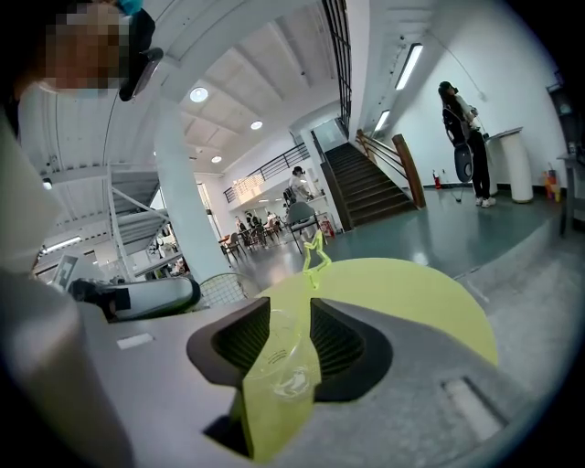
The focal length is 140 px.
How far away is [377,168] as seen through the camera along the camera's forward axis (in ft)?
9.716

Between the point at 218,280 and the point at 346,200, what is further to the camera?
the point at 346,200

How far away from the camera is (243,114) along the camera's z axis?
5077 mm

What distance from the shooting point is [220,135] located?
225.98 inches

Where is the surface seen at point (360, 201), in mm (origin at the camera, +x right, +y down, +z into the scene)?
(1447, -607, 2624)

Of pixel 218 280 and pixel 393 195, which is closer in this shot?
pixel 218 280

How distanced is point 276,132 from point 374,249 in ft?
23.599

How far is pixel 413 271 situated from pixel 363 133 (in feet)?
15.120

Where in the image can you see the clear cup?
(281, 356)

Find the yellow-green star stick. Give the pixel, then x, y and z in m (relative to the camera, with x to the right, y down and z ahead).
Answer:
(315, 259), at (0.337, 0.367, 1.768)

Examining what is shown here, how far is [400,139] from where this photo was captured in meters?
1.596

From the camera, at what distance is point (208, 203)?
690.7cm

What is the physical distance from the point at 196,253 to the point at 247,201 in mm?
6734

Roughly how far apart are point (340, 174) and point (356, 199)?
150.6cm

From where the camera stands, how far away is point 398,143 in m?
1.657

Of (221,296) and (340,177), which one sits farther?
(340,177)

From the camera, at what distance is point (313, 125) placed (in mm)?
6257

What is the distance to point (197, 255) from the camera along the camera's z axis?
0.966m

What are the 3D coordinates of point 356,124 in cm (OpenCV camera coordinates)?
(187.5, -302.7, 313.6)
